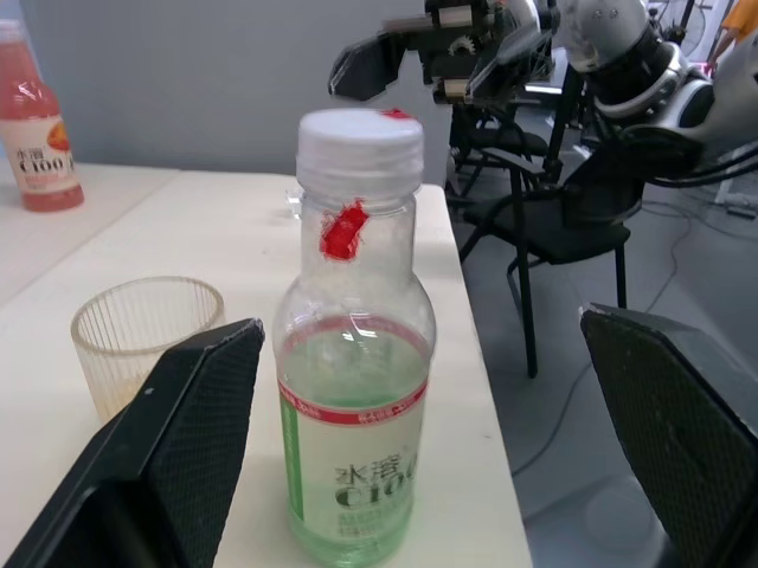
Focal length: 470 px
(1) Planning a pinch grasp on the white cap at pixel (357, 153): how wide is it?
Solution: 1.5 inches
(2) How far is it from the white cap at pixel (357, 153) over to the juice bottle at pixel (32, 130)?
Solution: 21.2 inches
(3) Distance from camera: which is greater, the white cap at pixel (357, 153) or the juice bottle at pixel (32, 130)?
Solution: The juice bottle
